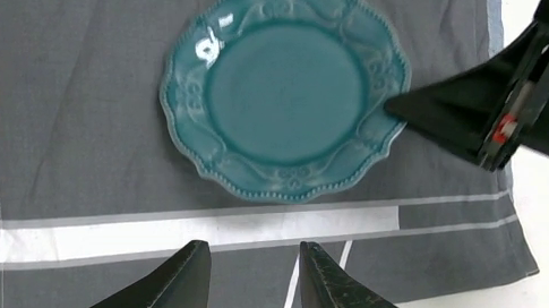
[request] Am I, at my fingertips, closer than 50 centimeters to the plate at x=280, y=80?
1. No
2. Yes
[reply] 2.
